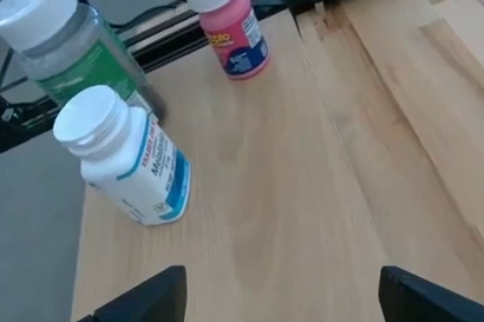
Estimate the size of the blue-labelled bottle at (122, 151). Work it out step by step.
Physical span ≈ 8.8 cm
Opposite edges: (64, 107), (186, 200)
Apparent span = √((186 − 64)² + (200 − 107)²) = 153 px
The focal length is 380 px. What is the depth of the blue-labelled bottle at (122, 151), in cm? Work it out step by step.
Depth = focal length × physical span / apparent span = 380 × 8.8 / 153 = 21.9 cm
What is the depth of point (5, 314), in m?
1.521
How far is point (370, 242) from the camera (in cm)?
19.3
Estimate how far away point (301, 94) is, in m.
0.264
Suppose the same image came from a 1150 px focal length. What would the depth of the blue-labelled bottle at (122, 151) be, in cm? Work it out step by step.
Depth = focal length × physical span / apparent span = 1150 × 8.8 / 153 = 66.1 cm
